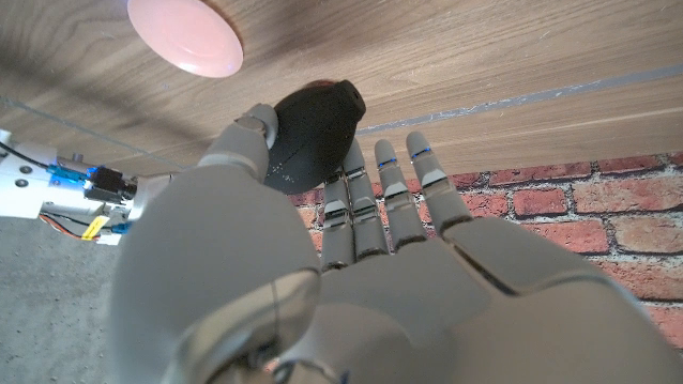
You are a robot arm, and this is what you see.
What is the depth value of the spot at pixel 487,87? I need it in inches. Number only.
12.0
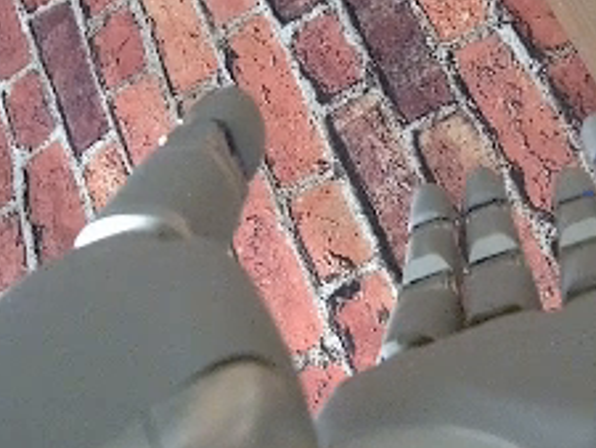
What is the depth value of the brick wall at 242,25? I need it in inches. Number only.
25.5
